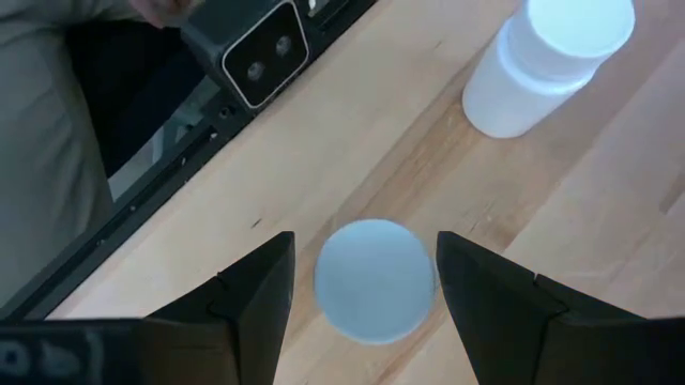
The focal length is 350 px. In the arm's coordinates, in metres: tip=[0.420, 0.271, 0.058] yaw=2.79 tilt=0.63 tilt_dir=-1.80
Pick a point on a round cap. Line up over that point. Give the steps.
Round cap: pixel (375, 276)
Where the gripper would land: (373, 250)
Error right in the picture: about 0.000 m
Error up in the picture: about -0.009 m
Picture right, in the arm's axes = (cos(yaw), sin(yaw)) = (cos(2.79), sin(2.79)) = (-0.939, 0.344)
Picture up, in the arm's axes = (-sin(yaw), cos(yaw)) = (-0.344, -0.939)
Move = error right * picture right + error up * picture up = 0.000 * (-0.939, 0.344) + (-0.009) * (-0.344, -0.939) = (0.003, 0.008) m
New position = tip + move = (0.420, 0.271) + (0.003, 0.008) = (0.423, 0.279) m
Distance to move = sqrt(0.003^2 + 0.008^2) = 0.009 m
Lined up before the move (within 0.02 m)? 0.009 < 0.02, so yes
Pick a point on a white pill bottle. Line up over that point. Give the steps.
White pill bottle: pixel (562, 35)
Where the gripper would land: (373, 250)
Error right in the picture: about 0.064 m
Error up in the picture: about 0.069 m
Picture right, in the arm's axes = (cos(yaw), sin(yaw)) = (cos(2.79), sin(2.79)) = (-0.939, 0.344)
Picture up, in the arm's axes = (-sin(yaw), cos(yaw)) = (-0.344, -0.939)
Move = error right * picture right + error up * picture up = 0.064 * (-0.939, 0.344) + 0.069 * (-0.344, -0.939) = (-0.084, -0.043) m
New position = tip + move = (0.420, 0.271) + (-0.084, -0.043) = (0.336, 0.228) m
Distance to move = sqrt((-0.084)^2 + (-0.043)^2) = 0.094 m
Lined up before the move (within 0.02 m)? 0.094 >= 0.02, so no
